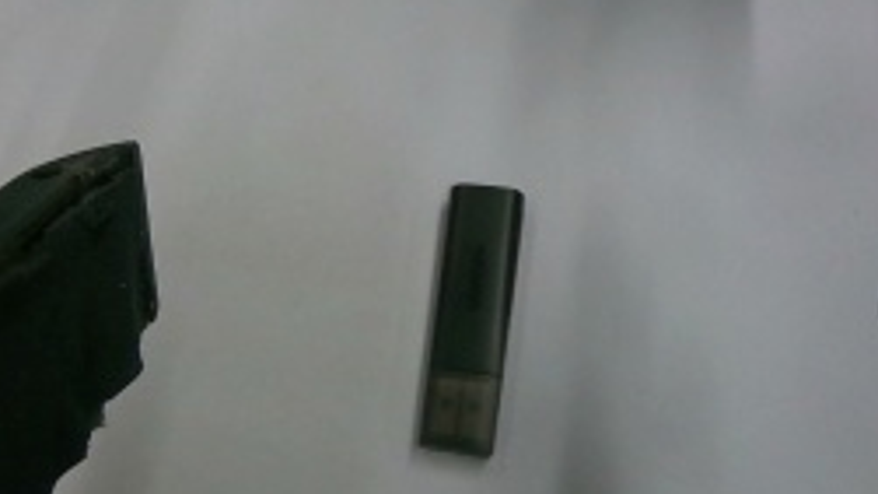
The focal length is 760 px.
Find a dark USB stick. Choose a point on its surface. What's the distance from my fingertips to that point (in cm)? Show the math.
Where the fingertips would meet: at (512, 198), depth ≈ 11.4 cm
Dark USB stick: at (480, 247), depth ≈ 18.0 cm
Forward = object depth - fingertip depth = 18.0 - 11.4 = 6.6 cm
Right of the fingertips ≈ -0.2 cm
Down from the fingertips ≈ 1.6 cm
Total distance = sqrt(forward^2 + right^2 + down^2) = sqrt(6.6^2 + (-0.2)^2 + 1.6^2) = 6.8 cm
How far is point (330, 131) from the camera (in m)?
0.206
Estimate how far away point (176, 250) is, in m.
0.190
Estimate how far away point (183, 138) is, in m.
0.207
